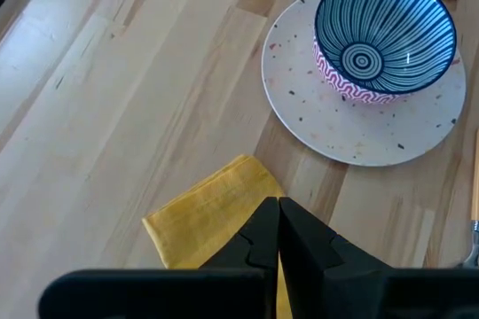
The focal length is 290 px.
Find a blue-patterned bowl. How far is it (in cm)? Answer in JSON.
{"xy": [385, 43], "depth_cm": 28.8}
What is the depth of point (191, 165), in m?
0.27
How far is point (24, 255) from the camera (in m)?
0.25
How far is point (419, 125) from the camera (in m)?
0.28
